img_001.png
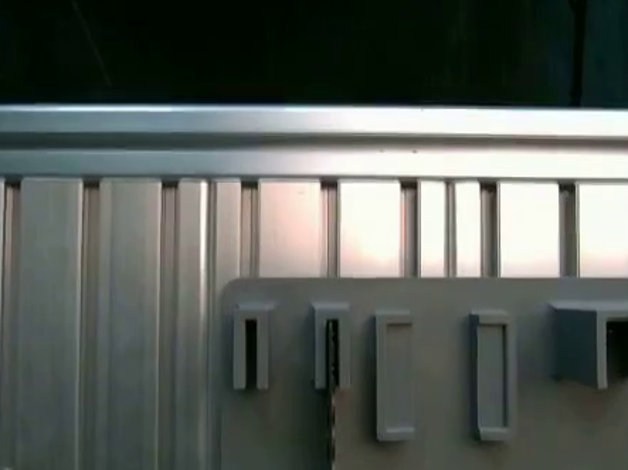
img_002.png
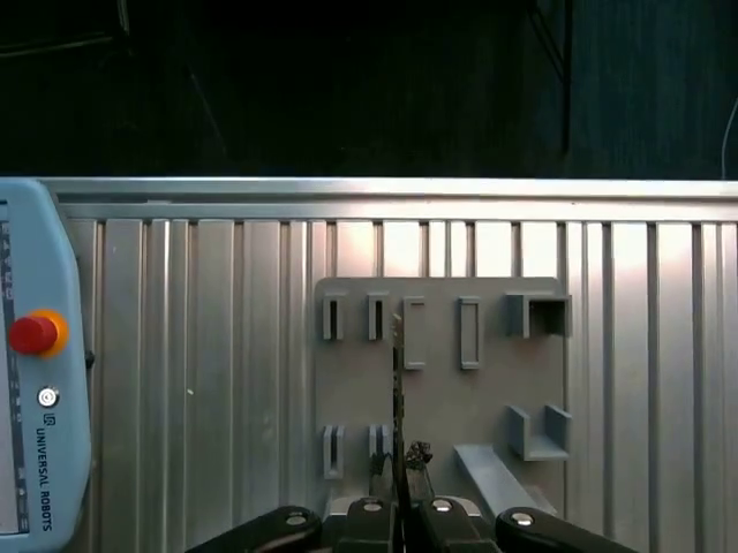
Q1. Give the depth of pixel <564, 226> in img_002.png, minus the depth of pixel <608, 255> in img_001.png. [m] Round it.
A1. 0.11

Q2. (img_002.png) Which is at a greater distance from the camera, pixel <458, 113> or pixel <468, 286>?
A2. pixel <458, 113>

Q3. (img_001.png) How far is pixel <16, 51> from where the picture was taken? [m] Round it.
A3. 1.10

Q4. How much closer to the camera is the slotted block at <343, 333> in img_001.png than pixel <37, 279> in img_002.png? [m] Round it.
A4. 0.10

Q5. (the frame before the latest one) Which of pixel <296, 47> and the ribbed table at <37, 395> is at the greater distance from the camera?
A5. pixel <296, 47>

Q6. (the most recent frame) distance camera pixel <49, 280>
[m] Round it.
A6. 0.35

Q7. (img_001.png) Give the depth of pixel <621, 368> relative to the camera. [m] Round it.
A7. 0.27

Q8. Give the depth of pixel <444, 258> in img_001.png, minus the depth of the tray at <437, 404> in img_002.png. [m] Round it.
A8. -0.10

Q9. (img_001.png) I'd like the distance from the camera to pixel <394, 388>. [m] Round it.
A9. 0.26

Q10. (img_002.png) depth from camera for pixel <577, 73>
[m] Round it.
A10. 1.21

